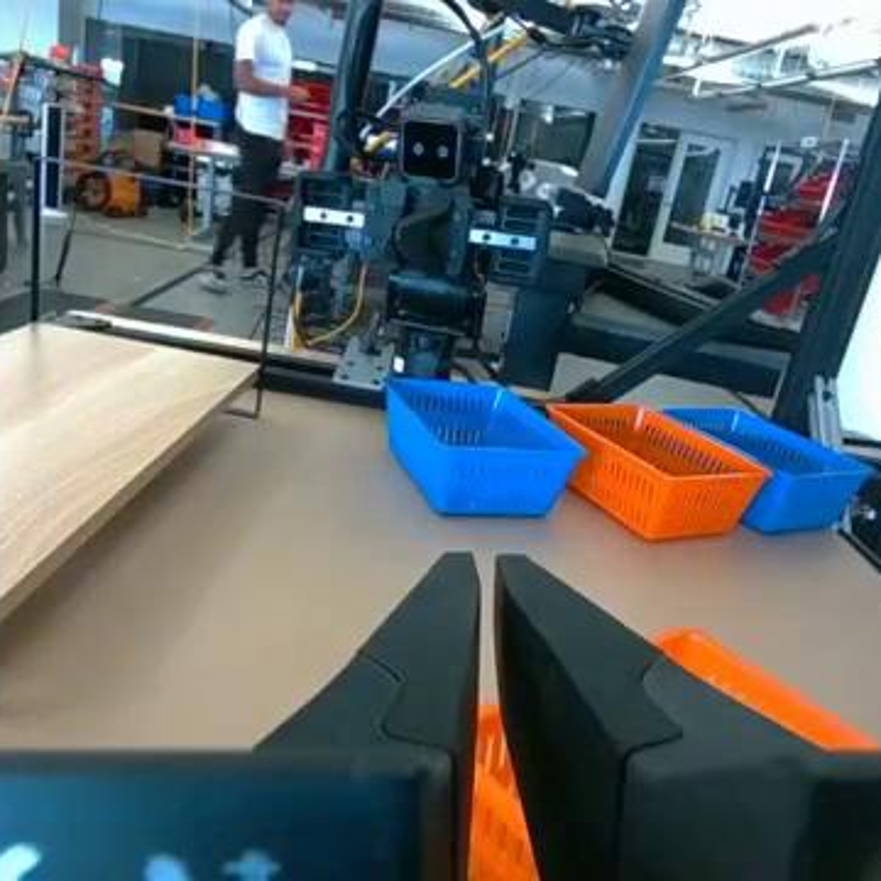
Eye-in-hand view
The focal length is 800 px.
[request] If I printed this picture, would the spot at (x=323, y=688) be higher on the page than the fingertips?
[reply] No.
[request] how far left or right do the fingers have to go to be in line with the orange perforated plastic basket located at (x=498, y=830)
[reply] Roughly 1.8 cm to the right.
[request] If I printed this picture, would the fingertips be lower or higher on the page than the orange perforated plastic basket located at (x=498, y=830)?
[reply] The fingertips are higher in the picture.
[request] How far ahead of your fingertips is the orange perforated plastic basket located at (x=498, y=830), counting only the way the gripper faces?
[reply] That'd be 11.3 cm.
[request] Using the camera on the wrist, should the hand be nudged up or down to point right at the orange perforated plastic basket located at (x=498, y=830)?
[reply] Shift down, then it points at the orange perforated plastic basket located at (x=498, y=830).
